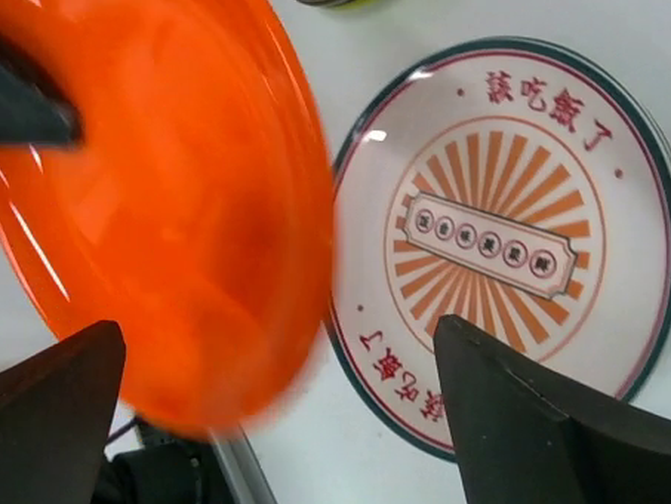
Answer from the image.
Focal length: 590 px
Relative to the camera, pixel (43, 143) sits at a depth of 17.6 cm.
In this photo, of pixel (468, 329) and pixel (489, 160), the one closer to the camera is pixel (468, 329).
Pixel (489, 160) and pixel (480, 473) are 17.5 cm apart.
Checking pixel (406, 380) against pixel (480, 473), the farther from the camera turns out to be pixel (406, 380).
